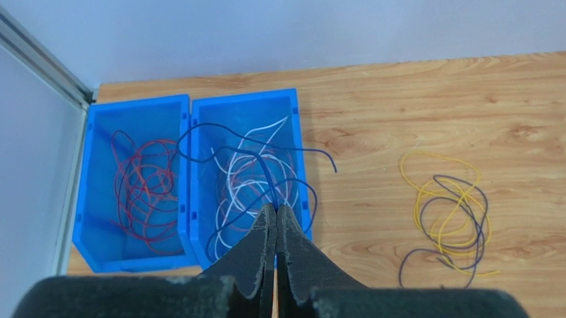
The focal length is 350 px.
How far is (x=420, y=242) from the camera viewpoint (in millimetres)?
518

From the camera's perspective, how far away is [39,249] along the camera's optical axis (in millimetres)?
568

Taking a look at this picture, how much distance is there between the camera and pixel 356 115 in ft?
1.99

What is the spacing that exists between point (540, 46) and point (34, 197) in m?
0.89

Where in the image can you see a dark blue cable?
(269, 185)

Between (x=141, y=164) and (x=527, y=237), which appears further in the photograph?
(x=141, y=164)

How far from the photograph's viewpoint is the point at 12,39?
20.48 inches

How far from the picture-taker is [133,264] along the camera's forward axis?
0.48 meters

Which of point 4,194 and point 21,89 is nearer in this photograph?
point 4,194

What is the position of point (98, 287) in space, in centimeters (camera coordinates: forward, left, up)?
(3.2, 1.7, -1.2)

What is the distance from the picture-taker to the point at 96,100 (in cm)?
65.9

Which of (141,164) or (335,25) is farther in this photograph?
(141,164)

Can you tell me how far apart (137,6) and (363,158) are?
1.346 feet

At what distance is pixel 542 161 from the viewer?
1.807ft

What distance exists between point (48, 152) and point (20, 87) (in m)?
0.12

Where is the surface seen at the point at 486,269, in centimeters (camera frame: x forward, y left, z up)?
(49.7, -29.2, -15.9)

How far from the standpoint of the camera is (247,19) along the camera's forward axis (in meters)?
0.53

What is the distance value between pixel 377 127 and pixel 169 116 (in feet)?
1.11
